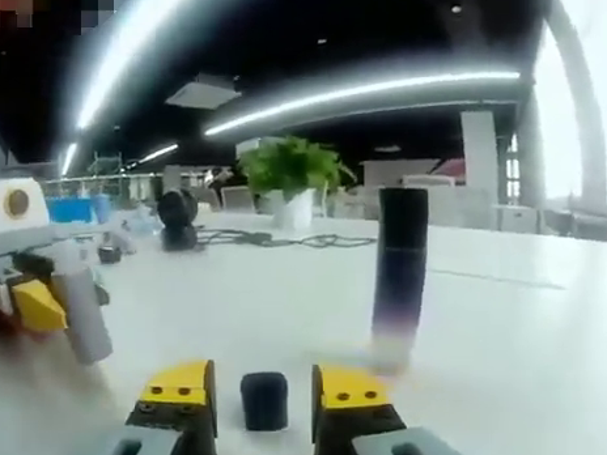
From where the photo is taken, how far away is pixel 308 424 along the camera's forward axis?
118 mm

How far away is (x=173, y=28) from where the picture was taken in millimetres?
2203

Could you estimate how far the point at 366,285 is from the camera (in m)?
0.35

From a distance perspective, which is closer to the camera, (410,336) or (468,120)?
(410,336)

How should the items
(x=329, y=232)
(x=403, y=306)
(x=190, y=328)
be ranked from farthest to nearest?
1. (x=329, y=232)
2. (x=190, y=328)
3. (x=403, y=306)

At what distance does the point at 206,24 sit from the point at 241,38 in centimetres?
48.9

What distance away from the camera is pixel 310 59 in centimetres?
320.8

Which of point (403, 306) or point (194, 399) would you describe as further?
point (403, 306)

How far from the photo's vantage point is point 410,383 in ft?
0.47

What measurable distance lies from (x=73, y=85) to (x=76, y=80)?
0.16m

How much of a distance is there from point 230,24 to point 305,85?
1802 mm

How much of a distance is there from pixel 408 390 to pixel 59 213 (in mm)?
1575

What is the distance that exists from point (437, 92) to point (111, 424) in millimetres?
4913

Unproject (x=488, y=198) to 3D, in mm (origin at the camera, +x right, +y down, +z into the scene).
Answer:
(882, -142, 1103)

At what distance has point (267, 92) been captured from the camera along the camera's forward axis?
4.14 metres

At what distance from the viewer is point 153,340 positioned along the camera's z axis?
19.8 centimetres

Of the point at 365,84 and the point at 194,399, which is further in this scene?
the point at 365,84

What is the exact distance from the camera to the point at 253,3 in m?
2.03

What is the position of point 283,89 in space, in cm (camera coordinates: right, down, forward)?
(-28.0, -221.7, 407.4)

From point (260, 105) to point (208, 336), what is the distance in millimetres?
4789

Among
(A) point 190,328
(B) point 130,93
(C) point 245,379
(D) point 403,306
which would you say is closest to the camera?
(C) point 245,379

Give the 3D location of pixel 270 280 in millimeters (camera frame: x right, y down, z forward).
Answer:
(-46, 75, 387)

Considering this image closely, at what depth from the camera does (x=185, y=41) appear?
8.189ft
